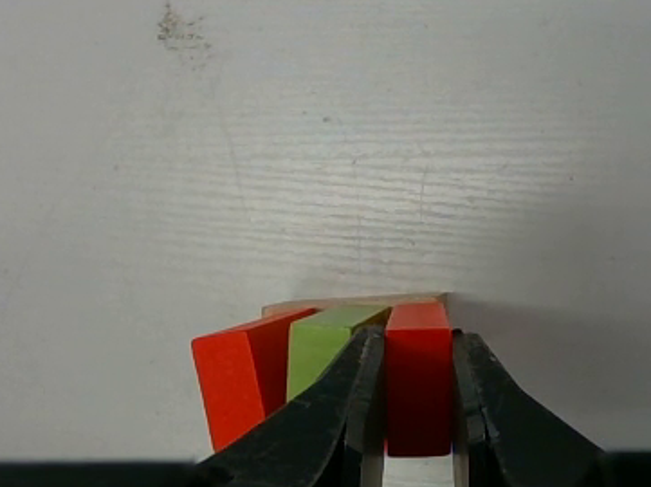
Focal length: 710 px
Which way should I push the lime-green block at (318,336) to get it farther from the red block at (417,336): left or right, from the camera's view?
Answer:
left
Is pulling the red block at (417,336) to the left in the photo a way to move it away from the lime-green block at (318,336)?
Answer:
no
